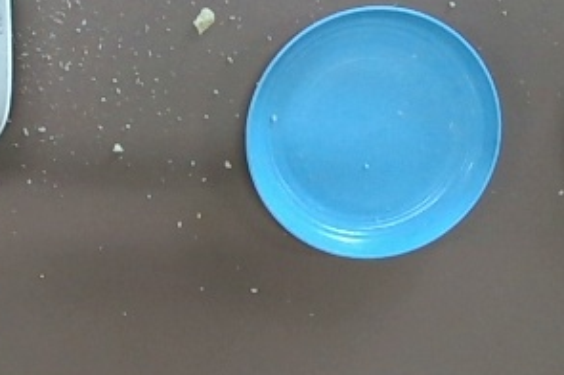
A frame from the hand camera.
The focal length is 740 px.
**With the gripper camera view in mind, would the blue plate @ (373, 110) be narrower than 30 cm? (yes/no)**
yes

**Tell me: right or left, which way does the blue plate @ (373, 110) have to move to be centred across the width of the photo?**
left

